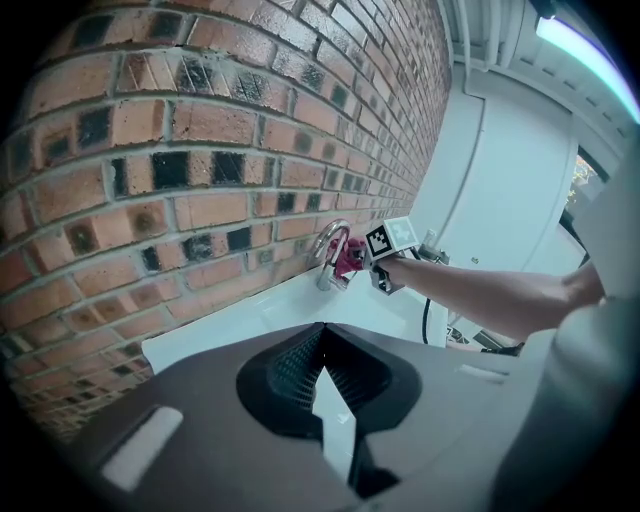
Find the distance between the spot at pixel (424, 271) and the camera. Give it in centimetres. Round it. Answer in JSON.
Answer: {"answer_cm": 23}
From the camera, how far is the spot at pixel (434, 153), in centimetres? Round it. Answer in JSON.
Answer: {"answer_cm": 106}
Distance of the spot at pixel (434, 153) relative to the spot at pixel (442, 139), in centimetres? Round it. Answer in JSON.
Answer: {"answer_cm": 16}
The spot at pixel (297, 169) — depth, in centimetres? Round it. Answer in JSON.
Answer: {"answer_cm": 26}
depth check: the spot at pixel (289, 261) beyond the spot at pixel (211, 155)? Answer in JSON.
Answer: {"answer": true}
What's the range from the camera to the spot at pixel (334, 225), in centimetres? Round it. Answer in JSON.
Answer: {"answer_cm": 30}
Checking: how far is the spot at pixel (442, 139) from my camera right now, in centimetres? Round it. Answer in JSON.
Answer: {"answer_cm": 97}
